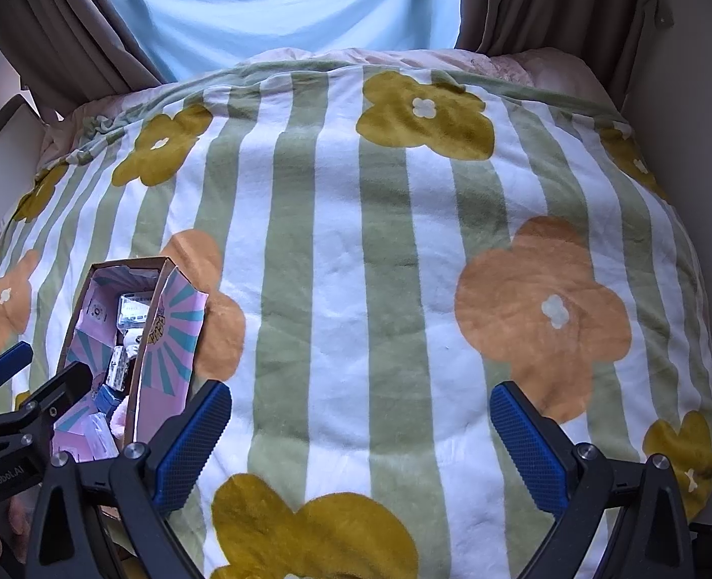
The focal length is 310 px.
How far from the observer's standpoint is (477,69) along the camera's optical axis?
0.526 metres

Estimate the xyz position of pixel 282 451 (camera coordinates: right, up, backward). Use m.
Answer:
(-0.082, -0.179, -0.303)

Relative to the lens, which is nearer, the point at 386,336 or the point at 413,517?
the point at 413,517

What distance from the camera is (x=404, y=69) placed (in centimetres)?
52.0

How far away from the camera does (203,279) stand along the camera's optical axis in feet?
1.340

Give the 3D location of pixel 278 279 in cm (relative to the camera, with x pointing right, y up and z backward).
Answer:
(-10.3, 1.3, -40.5)

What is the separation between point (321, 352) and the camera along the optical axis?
0.358 metres

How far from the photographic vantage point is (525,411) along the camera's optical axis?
0.273 feet

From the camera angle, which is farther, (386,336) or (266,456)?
(386,336)

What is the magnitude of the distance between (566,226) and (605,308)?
132mm

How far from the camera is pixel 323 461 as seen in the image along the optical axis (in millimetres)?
296

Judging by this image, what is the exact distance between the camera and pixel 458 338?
354mm

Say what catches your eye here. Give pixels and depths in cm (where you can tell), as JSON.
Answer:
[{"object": "beige wall", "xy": [711, 102]}, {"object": "long cardboard box", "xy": [151, 325], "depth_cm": 28.5}]

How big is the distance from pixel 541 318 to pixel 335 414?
0.920 ft

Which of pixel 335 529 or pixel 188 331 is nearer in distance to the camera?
pixel 335 529

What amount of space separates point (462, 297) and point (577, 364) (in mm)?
180

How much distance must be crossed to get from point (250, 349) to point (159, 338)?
0.378 ft

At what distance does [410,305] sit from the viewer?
37.8 centimetres
